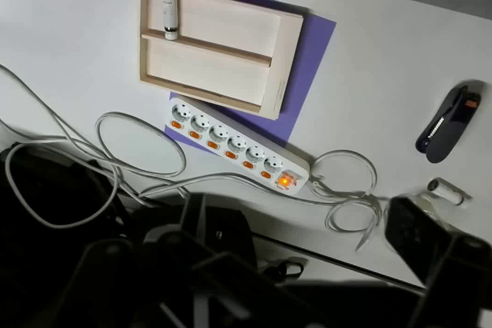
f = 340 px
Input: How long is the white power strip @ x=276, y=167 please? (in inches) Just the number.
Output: 12.3
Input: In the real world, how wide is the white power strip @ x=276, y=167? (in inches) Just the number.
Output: 3.2
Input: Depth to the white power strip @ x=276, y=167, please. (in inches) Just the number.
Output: 27.6
